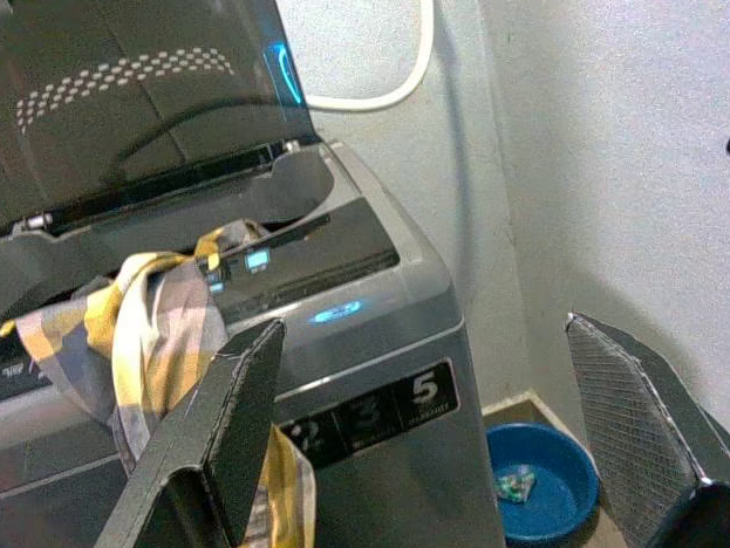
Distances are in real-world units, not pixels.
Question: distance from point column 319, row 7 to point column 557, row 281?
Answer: ~0.594 meters

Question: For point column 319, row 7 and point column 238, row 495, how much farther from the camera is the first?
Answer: ~0.658 meters

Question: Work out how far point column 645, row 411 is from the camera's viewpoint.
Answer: ~0.076 meters

